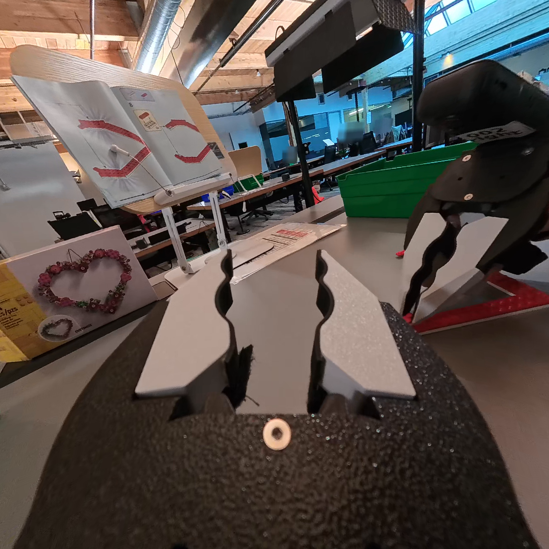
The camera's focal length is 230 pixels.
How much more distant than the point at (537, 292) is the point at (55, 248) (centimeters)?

11.5cm.

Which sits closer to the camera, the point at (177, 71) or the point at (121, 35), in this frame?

The point at (121, 35).

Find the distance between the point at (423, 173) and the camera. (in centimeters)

40.6cm.

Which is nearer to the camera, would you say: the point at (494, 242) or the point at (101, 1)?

The point at (494, 242).

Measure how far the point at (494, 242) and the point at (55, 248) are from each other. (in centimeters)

50.0cm.

